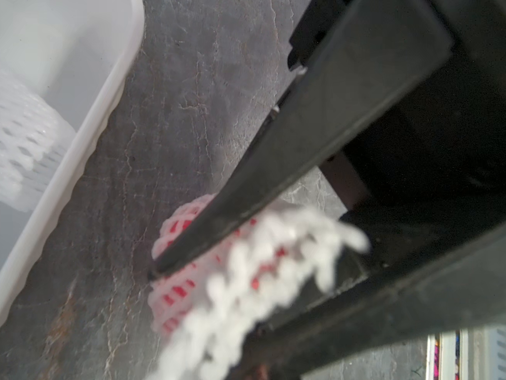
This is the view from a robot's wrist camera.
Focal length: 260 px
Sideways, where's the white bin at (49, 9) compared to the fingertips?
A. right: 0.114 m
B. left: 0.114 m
B
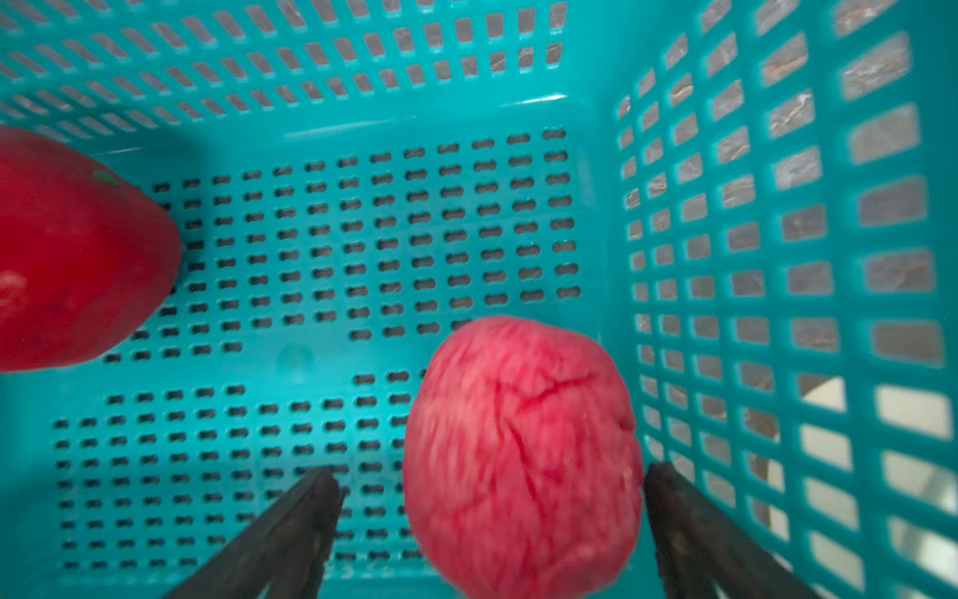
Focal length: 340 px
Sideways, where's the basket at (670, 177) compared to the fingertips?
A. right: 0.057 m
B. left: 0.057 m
A
